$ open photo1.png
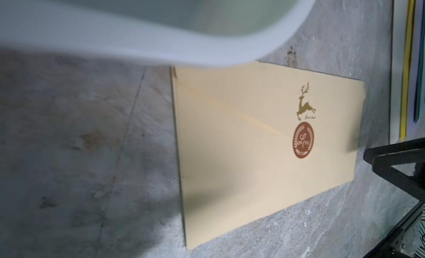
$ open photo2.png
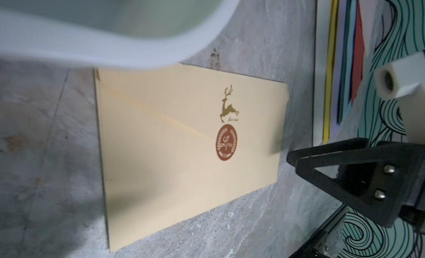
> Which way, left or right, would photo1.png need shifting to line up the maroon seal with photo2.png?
Left.
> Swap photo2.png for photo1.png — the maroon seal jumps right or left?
Right.
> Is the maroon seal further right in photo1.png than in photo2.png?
Yes.
